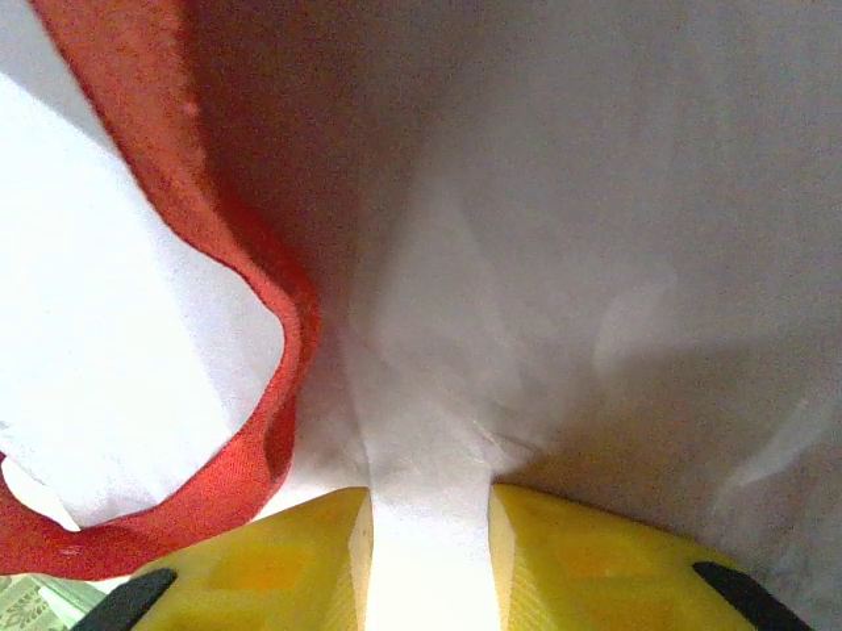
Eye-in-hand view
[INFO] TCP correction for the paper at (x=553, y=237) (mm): 15 right, 53 up
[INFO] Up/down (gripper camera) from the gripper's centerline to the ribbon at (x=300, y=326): up
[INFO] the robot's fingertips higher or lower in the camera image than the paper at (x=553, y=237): lower
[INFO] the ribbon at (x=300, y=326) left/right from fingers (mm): 21 left
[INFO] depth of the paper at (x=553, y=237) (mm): 65
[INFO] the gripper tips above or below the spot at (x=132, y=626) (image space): above
